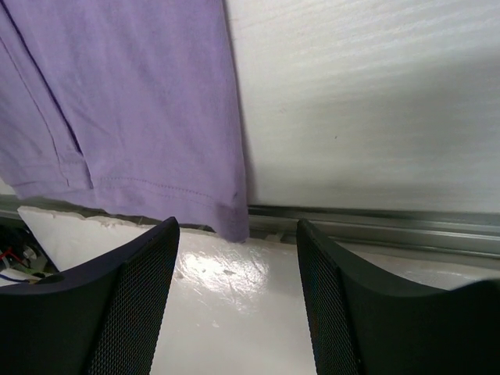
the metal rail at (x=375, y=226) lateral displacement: Right: 2.6 inches.
